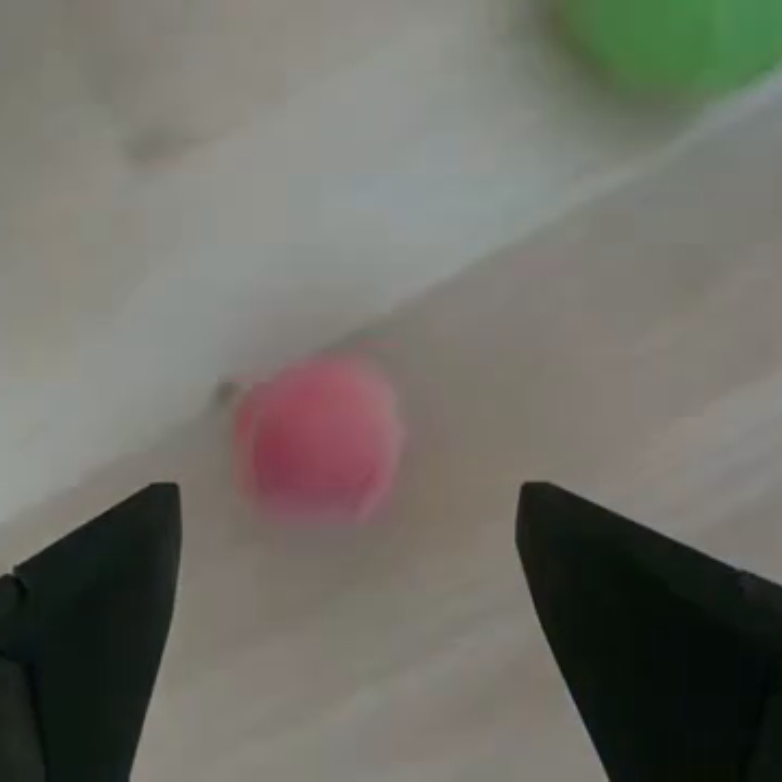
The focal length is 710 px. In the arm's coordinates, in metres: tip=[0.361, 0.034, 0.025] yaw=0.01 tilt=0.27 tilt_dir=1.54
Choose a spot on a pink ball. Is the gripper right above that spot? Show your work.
Pink ball: at (318, 426)
Where the gripper would land: (341, 482)
Gap right in the image ~ -0.005 m
Gap up in the image ~ 0.011 m
Image right, in the arm's axes = (cos(yaw), sin(yaw)) = (cos(0.01), sin(0.01)) = (1.000, 0.010)
Image up, in the arm's axes = (-sin(yaw), cos(yaw)) = (-0.010, 1.000)
Move = gap right * image right + gap up * image up = -0.005 * (1.000, 0.010) + 0.011 * (-0.010, 1.000) = (-0.005, 0.011) m
New position = tip + move = (0.361, 0.034) + (-0.005, 0.011) = (0.356, 0.045) m
Distance to move = sqrt((-0.005)**2 + 0.011**2) = 0.012 m
Lined up (within 0.02 m)? 0.012 < 0.02, so yes
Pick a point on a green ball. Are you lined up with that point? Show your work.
Green ball: at (689, 46)
Where the gripper would land: (341, 482)
Gap right in the image ~ 0.054 m
Gap up in the image ~ 0.074 m
Image right, in the arm's axes = (cos(yaw), sin(yaw)) = (cos(0.01), sin(0.01)) = (1.000, 0.010)
Image up, in the arm's axes = (-sin(yaw), cos(yaw)) = (-0.010, 1.000)
Move = gap right * image right + gap up * image up = 0.054 * (1.000, 0.010) + 0.074 * (-0.010, 1.000) = (0.053, 0.075) m
New position = tip + move = (0.361, 0.034) + (0.053, 0.075) = (0.414, 0.109) m
Distance to move = sqrt(0.053**2 + 0.075**2) = 0.092 m
Lined up (within 0.02 m)? 0.092 >= 0.02, so no
